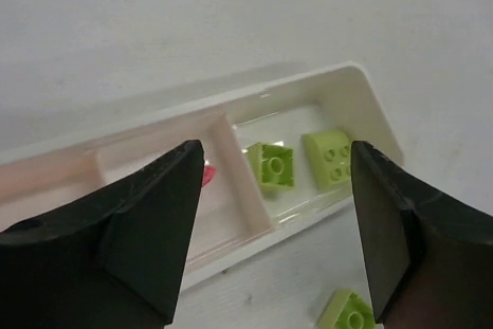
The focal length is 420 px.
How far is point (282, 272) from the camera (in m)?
0.306
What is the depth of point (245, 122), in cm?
33.1
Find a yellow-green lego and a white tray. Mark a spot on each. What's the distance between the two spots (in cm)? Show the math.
Yellow-green lego: at (328, 148), depth ≈ 33.6 cm
White tray: at (7, 187), depth ≈ 22.9 cm
Offset across the image ≈ 18.7 cm
Depth offset = 33.6 - 22.9 = 10.7 cm
Distance = √(offset across the image² + depth offset²) = √(18.7² + 10.7²) = 21.5 cm
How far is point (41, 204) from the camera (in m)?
0.251
